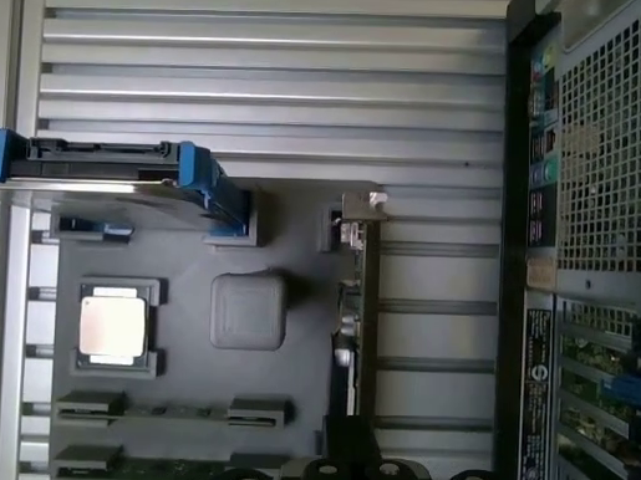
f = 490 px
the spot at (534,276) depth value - 11.9 inches
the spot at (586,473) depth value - 10.5 inches
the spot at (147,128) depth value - 13.3 inches
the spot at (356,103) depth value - 13.2 inches
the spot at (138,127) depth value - 13.3 inches
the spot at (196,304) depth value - 12.7 inches
